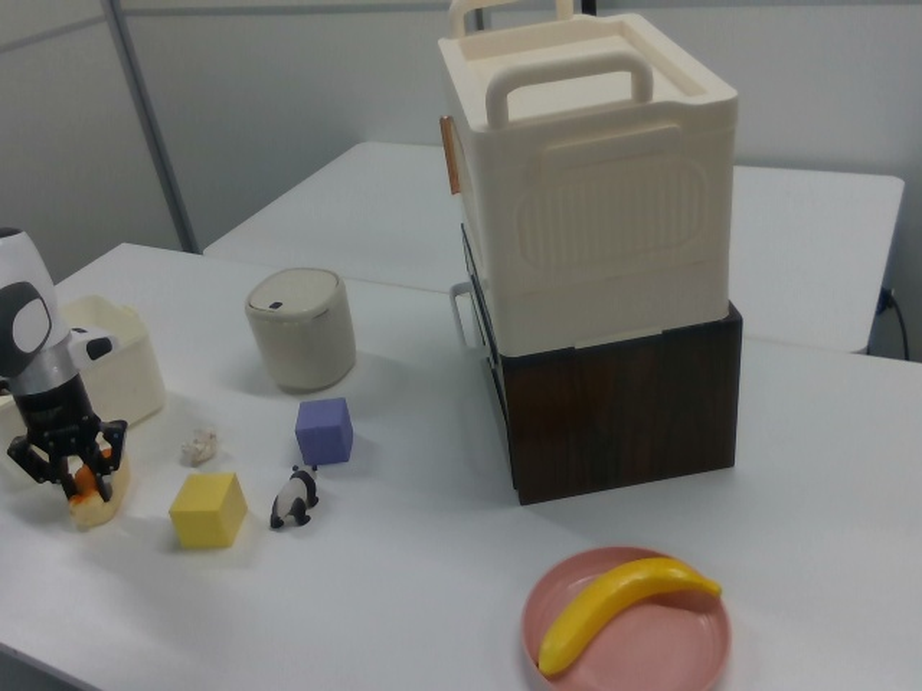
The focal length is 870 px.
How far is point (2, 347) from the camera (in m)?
0.853
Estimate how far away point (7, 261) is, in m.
0.902
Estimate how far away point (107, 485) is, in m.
1.084
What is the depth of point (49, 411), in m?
0.993
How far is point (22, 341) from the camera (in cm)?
87.4
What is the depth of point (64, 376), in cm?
98.5
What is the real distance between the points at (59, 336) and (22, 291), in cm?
9.1
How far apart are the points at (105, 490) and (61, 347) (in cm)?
20.9
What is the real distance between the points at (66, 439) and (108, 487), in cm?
8.4
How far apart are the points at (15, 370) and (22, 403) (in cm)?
12.5
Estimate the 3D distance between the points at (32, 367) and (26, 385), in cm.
2.3
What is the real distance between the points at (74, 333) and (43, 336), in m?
0.105
